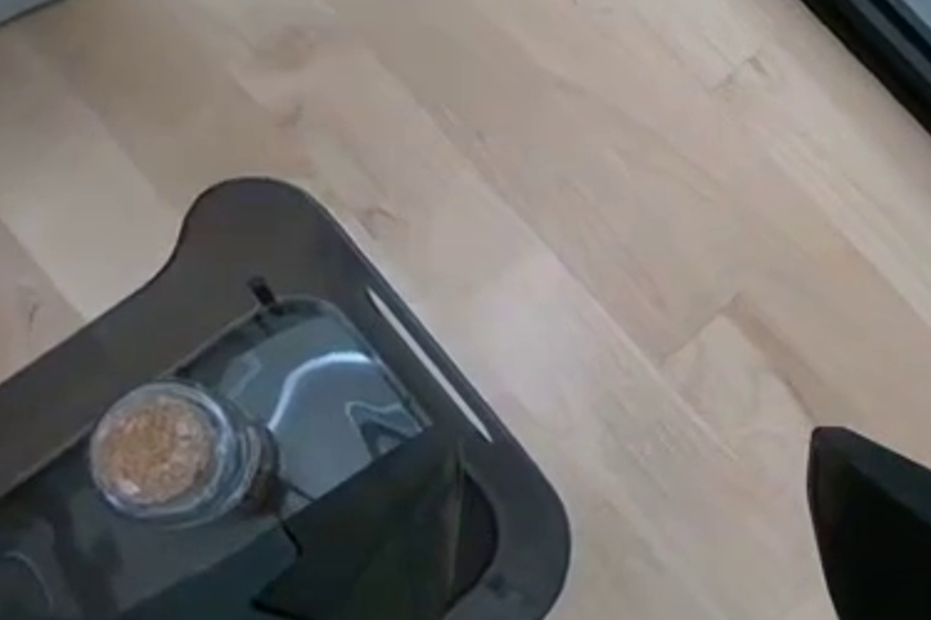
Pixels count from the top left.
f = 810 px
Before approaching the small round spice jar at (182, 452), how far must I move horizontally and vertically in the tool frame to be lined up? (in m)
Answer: Move 0.110m left and 0.051m down.
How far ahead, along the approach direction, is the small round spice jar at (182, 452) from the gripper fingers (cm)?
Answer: Roughly 8.8cm ahead of the tips.
